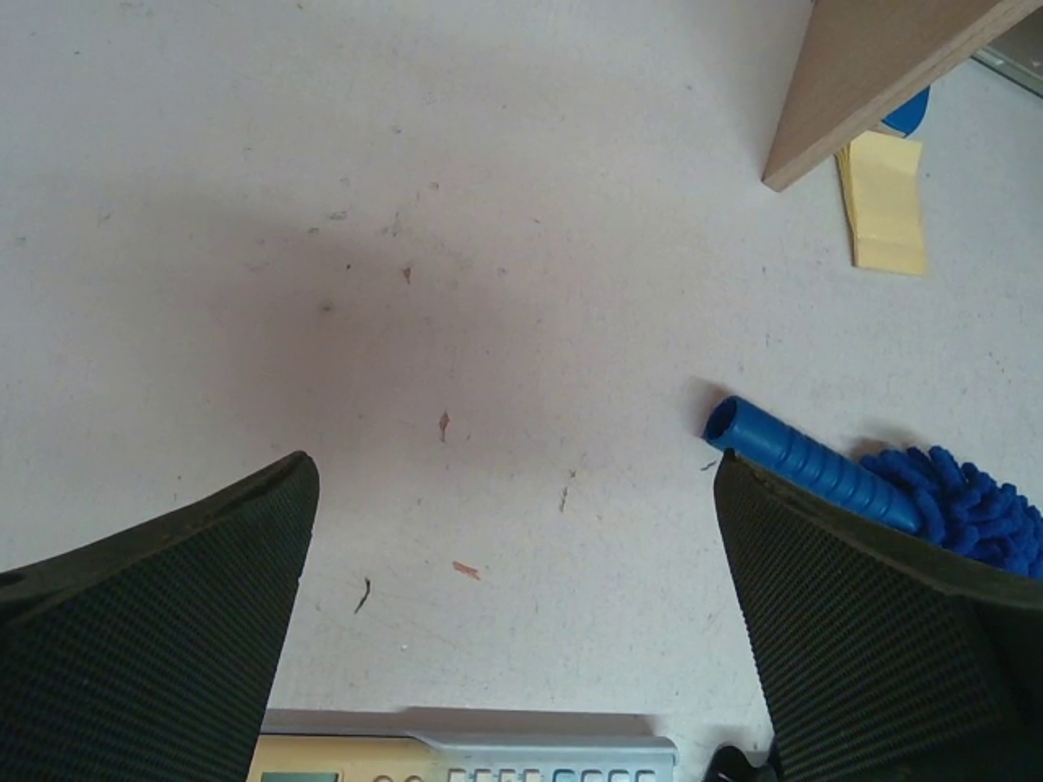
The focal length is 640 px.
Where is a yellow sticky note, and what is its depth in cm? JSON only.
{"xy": [877, 163], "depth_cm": 34.2}
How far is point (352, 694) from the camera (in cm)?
21.9
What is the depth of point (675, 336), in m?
0.29
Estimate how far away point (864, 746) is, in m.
0.09
